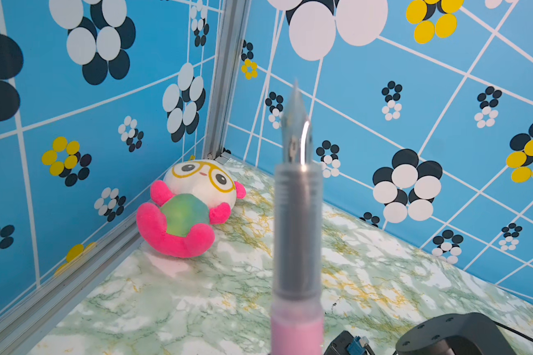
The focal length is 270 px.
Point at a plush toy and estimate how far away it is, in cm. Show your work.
Pixel: (197, 192)
Edges: (158, 250), (217, 162)
Apparent size = √((217 - 158)² + (250 - 162)²) = 106 px
Physical size ≈ 17.5 cm
Depth = focal length × physical size / apparent size = 270 × 17.5 / 106 = 44.6 cm
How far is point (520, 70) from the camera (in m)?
0.478
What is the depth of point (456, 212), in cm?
63.4
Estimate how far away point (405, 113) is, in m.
0.560
